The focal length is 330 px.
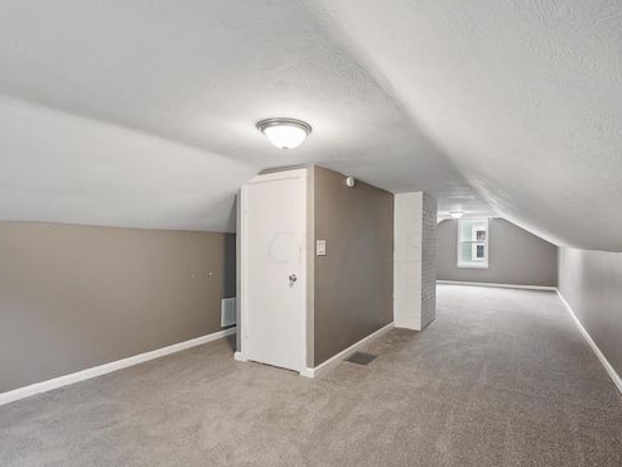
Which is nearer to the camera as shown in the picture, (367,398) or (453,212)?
(367,398)

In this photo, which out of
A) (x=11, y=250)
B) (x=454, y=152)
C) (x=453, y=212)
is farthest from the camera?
(x=453, y=212)

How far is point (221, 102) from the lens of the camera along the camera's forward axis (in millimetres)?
1843

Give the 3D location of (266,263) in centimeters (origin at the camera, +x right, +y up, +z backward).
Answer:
(-43, -31, -342)

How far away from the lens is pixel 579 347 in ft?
11.6

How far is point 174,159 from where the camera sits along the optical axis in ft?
9.09

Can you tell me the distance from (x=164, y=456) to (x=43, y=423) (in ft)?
3.52

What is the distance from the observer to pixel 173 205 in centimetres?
343

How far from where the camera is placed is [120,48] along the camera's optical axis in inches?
54.7

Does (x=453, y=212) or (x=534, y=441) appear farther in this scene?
(x=453, y=212)

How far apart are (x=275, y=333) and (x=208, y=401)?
2.98 feet

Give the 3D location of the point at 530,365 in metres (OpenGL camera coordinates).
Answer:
(2.25, -1.35, -3.04)

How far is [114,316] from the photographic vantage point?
11.2 feet

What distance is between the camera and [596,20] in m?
0.53

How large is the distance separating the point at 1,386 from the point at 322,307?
256 centimetres

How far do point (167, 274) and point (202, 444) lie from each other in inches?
87.0

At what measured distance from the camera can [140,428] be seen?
7.41 ft

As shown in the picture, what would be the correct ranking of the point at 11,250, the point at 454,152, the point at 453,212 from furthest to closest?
the point at 453,212
the point at 11,250
the point at 454,152

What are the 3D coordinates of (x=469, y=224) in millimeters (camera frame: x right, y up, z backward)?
(4778, 278, -9273)

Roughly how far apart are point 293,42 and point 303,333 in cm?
248

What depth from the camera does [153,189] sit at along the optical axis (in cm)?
308

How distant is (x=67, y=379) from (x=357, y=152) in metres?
3.18
